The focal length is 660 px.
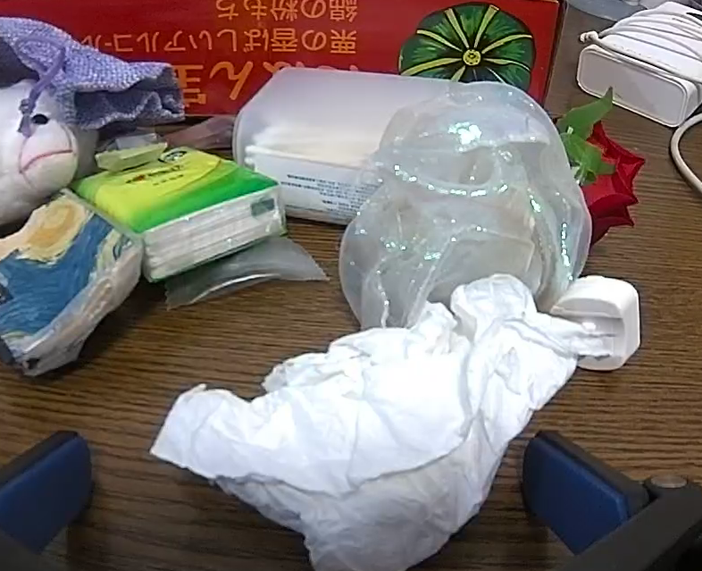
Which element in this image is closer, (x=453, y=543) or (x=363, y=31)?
(x=453, y=543)

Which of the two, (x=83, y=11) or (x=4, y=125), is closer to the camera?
(x=4, y=125)

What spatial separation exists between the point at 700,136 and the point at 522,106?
8.81 inches

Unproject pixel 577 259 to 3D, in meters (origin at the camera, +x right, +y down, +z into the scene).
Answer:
(0.055, -0.006, 0.155)

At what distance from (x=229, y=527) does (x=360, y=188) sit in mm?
118

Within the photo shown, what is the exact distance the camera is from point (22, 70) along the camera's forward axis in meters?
0.21

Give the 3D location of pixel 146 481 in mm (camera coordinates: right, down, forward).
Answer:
(-48, 47, 150)

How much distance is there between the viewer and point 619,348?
7.00 inches

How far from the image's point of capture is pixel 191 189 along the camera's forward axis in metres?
0.20

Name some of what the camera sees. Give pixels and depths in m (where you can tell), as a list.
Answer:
- small white charger plug (604, 323): 0.171 m
- crumpled white tissue (380, 426): 0.127 m
- clear plastic bag (465, 210)
- blue painted tissue pack (50, 290): 0.171 m
- red cardboard box (238, 31): 0.268 m

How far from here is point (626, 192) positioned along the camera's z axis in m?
0.20

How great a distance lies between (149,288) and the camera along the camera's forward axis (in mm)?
205

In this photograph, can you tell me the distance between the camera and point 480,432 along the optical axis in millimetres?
127

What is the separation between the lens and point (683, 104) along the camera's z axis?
0.32 m

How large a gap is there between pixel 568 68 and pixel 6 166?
0.33m

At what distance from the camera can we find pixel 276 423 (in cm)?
13.1

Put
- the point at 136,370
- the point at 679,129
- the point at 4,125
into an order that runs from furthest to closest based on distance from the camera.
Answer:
the point at 679,129, the point at 4,125, the point at 136,370

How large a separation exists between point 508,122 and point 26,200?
158 mm
